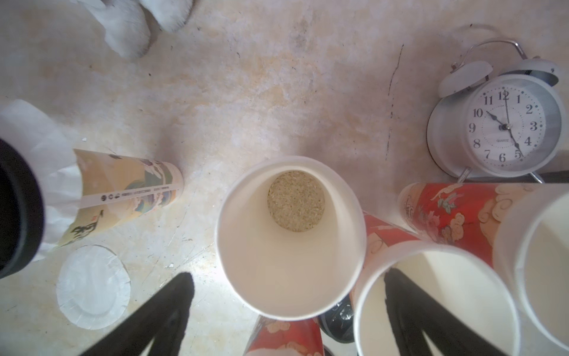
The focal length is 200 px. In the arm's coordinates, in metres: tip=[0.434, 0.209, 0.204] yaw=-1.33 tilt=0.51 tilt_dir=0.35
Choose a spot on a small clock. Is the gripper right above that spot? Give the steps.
Small clock: at (496, 126)
Where the gripper would land: (294, 226)
Error right in the picture ≈ 0.222 m
Error up in the picture ≈ 0.106 m
Picture right, in the arm's axes = (cos(yaw), sin(yaw)) = (cos(-1.33), sin(-1.33)) = (0.238, -0.971)
Picture up, in the arm's axes = (-sin(yaw), cos(yaw)) = (0.971, 0.238)
Move = error right × picture right + error up × picture up = 0.222 × (0.238, -0.971) + 0.106 × (0.971, 0.238) = (0.156, -0.190) m
New position = tip + move = (0.434, 0.209) + (0.156, -0.190) = (0.590, 0.019) m
Distance to move = √(0.156² + (-0.190)²) = 0.246 m
Lined up (within 0.02 m)? 0.246 ≥ 0.02, so no
